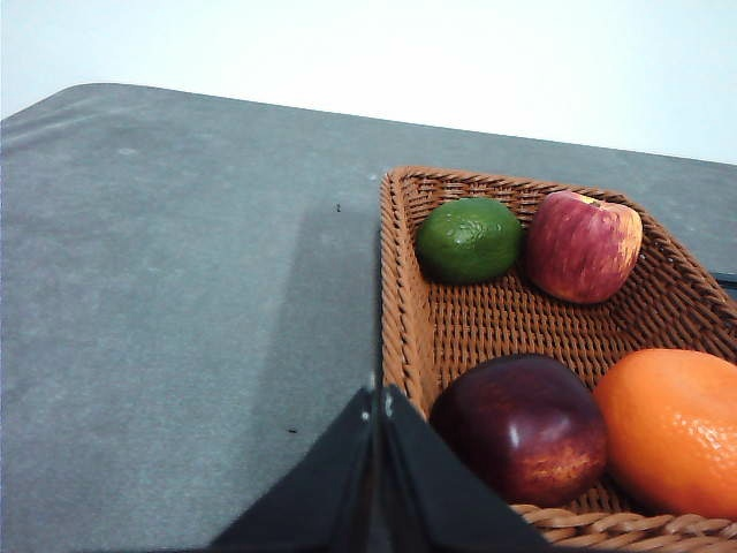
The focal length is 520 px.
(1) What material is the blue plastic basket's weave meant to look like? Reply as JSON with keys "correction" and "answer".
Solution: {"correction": "the basket is brown, not blue plastic", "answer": "wicker"}
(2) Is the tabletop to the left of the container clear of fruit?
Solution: Yes, no fruit there.
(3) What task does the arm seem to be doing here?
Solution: It looks like picking fruit from or placing fruit into a container.
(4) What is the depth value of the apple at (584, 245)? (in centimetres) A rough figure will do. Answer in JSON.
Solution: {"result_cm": 33}
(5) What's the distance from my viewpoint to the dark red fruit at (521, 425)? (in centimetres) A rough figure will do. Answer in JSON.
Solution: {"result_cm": 19}
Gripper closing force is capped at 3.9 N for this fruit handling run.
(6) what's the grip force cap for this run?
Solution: 3.9 N
